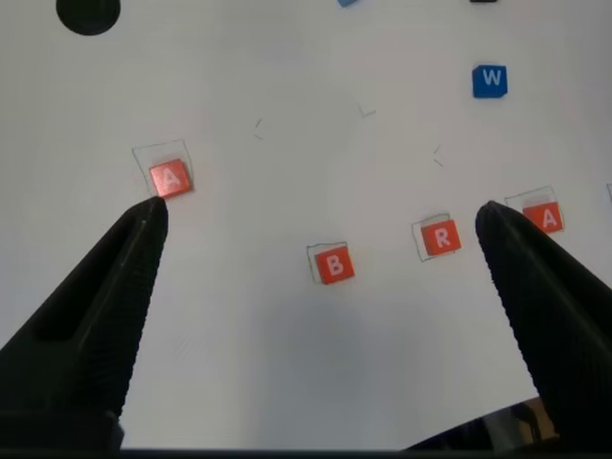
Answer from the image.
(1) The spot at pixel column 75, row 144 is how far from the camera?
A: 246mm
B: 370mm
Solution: B
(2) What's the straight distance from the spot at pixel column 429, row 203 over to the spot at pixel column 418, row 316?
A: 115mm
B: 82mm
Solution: A
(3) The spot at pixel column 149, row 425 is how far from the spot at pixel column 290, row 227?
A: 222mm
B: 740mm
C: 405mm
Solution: A
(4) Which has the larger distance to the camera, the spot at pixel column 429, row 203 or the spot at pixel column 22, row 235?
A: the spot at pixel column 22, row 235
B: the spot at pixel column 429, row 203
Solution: B
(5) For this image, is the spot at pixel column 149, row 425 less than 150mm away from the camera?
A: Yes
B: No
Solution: B
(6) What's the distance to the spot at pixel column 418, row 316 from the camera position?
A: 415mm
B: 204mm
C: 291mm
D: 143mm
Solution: A
